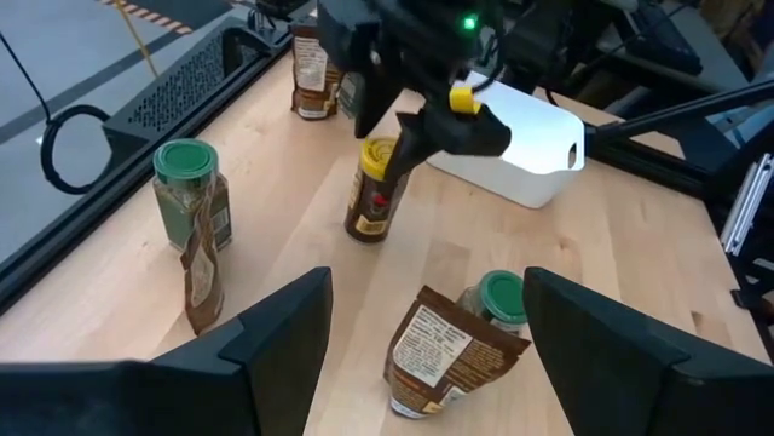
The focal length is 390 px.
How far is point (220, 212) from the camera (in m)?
0.338
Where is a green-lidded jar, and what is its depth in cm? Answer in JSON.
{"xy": [502, 297], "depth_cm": 28.1}
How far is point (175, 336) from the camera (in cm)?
31.3
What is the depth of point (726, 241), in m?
0.571
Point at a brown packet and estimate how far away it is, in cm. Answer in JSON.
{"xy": [442, 356], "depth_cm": 27.3}
